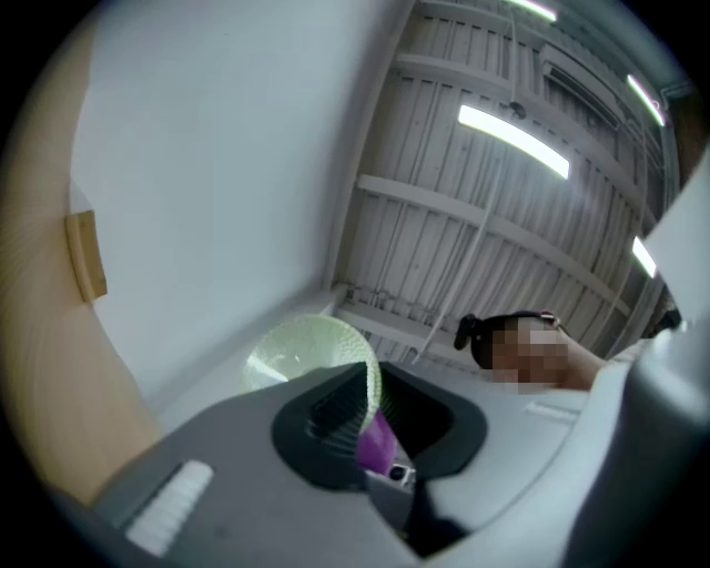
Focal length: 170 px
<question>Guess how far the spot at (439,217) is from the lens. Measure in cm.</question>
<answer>163.6 cm.</answer>
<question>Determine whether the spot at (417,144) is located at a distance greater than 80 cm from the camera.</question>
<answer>Yes.</answer>
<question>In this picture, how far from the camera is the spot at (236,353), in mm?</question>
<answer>852 mm.</answer>
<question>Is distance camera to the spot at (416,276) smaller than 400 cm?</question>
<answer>Yes.</answer>
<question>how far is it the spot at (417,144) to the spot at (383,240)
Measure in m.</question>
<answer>1.134 m.</answer>
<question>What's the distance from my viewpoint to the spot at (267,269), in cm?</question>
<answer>97.9 cm.</answer>
